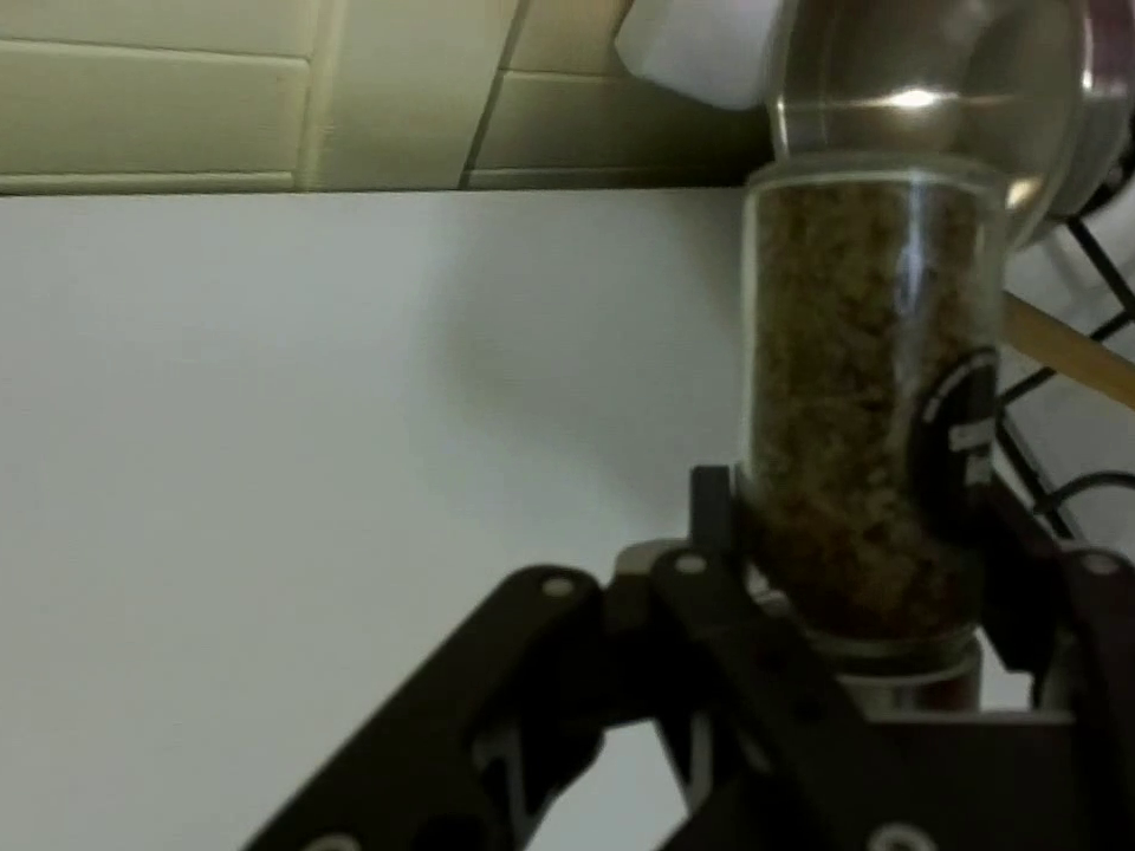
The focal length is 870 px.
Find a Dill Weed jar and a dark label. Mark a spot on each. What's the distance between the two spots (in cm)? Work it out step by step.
Dill Weed jar: at (870, 228), depth ≈ 13.7 cm
Dark label: at (949, 453), depth ≈ 14.1 cm
Gap in the image plane ≈ 3.8 cm
Depth gap = 14.1 - 13.7 = 0.4 cm
Total distance = √(gap in the image plane² + depth gap²) = √(3.8² + 0.4²) = 3.8 cm
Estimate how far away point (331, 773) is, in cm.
8.6
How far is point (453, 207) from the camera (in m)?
0.495
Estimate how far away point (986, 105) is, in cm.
41.9
